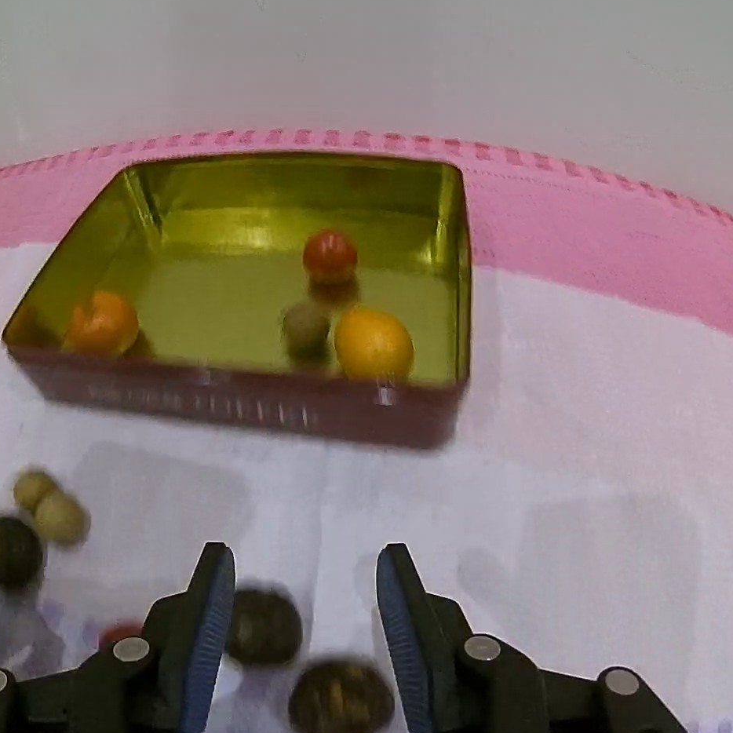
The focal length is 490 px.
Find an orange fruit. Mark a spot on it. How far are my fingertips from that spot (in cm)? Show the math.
Where the fingertips would meet: pixel (307, 567), depth ≈ 12.9 cm
Orange fruit: pixel (370, 340), depth ≈ 21.2 cm
Forward = object depth − fingertip depth = 21.2 − 12.9 = 8.3 cm
Right of the fingertips ≈ 2.8 cm
Down from the fingertips ≈ -7.8 cm
Straight-line distance = √(forward² + right² + down²) = √(8.3² + 2.8² + (-7.8)²) = 11.7 cm
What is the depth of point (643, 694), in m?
0.058
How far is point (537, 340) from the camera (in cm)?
24.3
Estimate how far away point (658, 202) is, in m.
0.287
